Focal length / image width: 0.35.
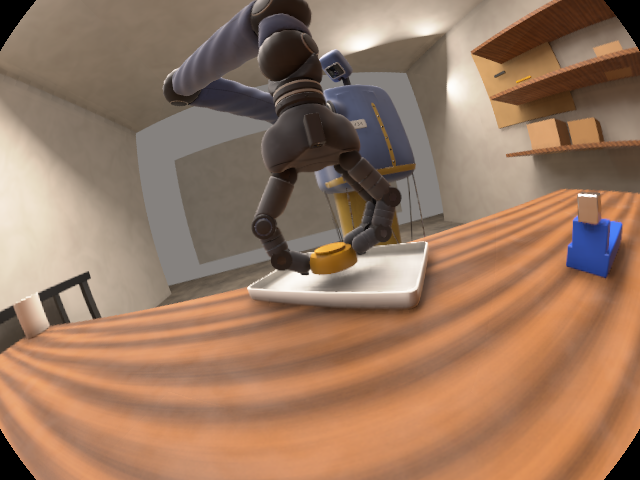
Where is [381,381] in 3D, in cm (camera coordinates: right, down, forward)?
(3.4, 7.8, 10.3)

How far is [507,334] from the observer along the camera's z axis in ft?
0.315

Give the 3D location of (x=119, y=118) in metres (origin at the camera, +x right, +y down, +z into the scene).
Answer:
(-3.093, -1.874, 2.091)

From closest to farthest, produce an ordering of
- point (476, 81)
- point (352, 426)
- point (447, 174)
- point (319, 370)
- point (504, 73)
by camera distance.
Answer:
1. point (352, 426)
2. point (319, 370)
3. point (504, 73)
4. point (476, 81)
5. point (447, 174)

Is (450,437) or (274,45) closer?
(450,437)

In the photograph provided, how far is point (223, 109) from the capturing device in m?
0.571

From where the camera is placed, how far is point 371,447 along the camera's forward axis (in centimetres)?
6.4

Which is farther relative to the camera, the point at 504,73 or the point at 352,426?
the point at 504,73

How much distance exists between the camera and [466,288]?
0.542 ft

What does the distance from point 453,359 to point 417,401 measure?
35mm

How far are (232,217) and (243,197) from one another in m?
0.602

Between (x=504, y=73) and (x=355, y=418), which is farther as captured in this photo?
(x=504, y=73)

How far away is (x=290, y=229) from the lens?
230.23 inches

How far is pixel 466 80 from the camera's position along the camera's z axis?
2087mm

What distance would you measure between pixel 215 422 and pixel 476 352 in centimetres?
15.5

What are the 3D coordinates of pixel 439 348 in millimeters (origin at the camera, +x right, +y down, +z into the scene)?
(73, 66, 112)

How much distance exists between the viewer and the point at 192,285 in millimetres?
3540

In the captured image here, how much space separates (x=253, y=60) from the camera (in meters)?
2.265

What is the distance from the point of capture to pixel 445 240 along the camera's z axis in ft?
1.008

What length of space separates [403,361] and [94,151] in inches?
144.41

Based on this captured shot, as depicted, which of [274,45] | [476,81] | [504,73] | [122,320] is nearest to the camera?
[274,45]

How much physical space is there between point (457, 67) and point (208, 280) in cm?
534.6

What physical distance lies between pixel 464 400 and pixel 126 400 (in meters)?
0.224
